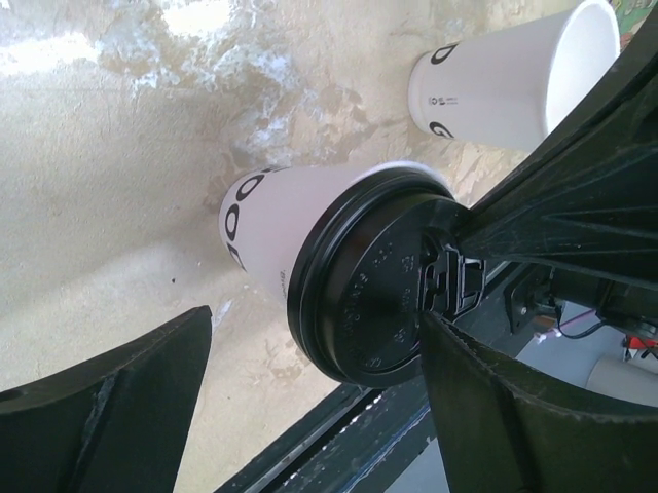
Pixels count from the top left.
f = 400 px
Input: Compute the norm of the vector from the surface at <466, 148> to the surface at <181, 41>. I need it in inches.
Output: 9.8 in
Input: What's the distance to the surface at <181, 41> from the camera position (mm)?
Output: 195 mm
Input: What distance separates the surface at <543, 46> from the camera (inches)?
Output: 8.1 in
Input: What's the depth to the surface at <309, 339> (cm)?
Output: 13.9 cm
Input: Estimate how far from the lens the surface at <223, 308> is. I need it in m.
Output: 0.246 m
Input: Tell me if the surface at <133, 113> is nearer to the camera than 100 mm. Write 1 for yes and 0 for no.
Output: 0
